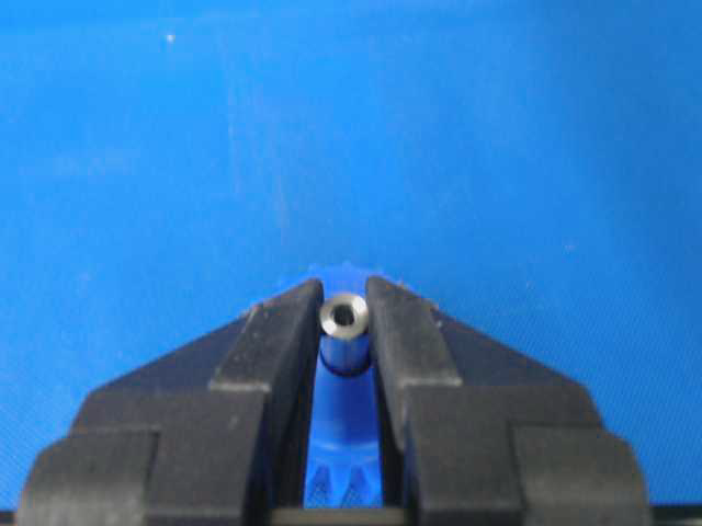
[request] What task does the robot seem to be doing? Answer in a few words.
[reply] Gripping a small round part
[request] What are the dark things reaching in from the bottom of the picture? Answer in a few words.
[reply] The gripper's two fingers
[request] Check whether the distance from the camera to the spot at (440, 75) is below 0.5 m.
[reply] yes
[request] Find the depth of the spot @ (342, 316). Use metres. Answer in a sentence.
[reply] The z-distance from the camera to the spot @ (342, 316) is 0.147 m.
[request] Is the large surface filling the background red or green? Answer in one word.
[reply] Blue
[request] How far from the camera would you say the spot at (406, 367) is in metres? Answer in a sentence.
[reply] The distance from the camera to the spot at (406, 367) is 0.100 m.
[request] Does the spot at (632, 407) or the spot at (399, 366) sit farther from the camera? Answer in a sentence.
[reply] When the spot at (632, 407) and the spot at (399, 366) are compared by camera distance, the farther is the spot at (632, 407).
